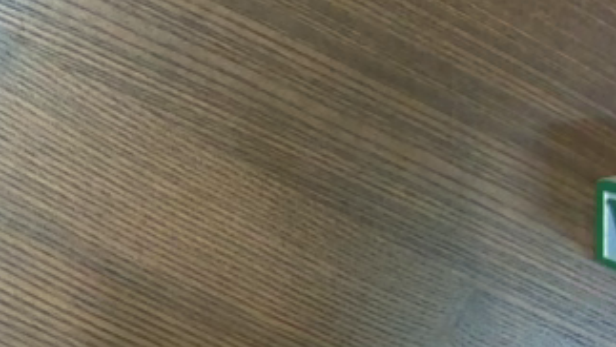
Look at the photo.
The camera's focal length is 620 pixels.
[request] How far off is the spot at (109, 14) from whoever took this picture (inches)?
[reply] around 6.8 inches
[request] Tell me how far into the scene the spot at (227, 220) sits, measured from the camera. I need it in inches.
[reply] around 7.5 inches
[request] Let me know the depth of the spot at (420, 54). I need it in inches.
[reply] around 7.9 inches
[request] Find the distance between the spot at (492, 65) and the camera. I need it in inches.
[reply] around 8.2 inches
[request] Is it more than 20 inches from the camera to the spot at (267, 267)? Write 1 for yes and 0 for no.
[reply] 0
